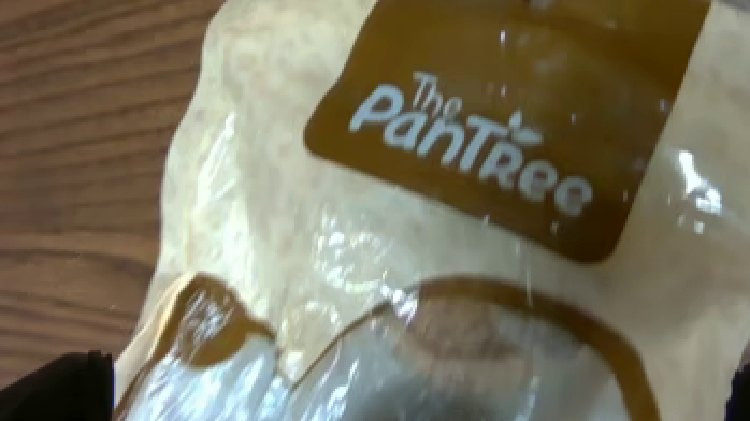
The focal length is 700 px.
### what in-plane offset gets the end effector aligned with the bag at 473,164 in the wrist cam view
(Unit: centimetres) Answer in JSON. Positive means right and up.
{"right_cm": 1.0, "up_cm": 0.9}

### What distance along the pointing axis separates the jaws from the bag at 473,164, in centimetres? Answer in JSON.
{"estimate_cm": 5.3}

